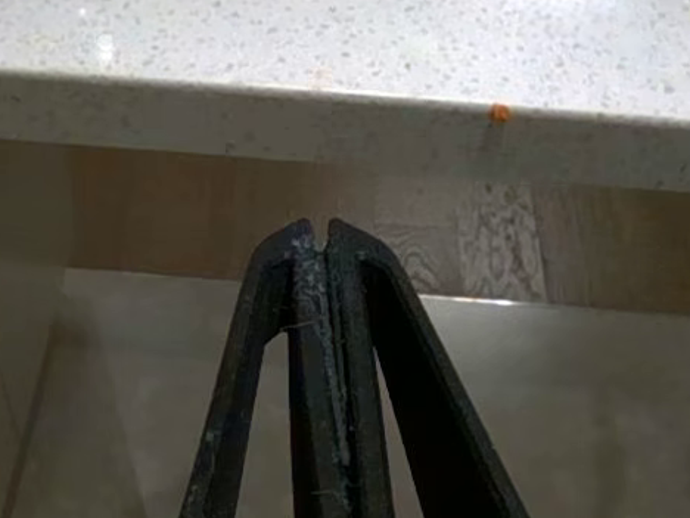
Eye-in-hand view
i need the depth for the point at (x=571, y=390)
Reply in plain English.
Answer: 4.5 ft from the camera.
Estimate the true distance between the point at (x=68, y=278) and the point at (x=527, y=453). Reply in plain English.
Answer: Approximately 2.3 ft.
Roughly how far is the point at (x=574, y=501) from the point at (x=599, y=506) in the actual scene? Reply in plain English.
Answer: About 0.1 ft.
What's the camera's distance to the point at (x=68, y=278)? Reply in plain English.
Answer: 4.6 ft, roughly.
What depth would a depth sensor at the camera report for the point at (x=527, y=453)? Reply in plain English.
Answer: Roughly 4.3 ft from the viewpoint.
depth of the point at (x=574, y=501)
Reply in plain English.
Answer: 4.1 ft or so.
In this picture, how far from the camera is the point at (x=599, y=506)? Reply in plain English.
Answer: I'd say 4.1 ft.
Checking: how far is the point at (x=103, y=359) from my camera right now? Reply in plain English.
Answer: The camera is 4.3 ft from the point at (x=103, y=359).
